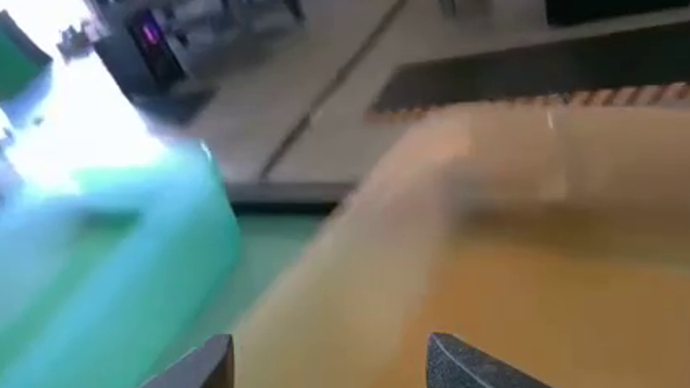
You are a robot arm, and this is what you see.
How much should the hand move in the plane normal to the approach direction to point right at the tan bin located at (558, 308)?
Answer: right 94 millimeters / down 31 millimeters
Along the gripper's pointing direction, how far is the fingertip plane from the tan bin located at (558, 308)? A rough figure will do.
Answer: 95 millimeters
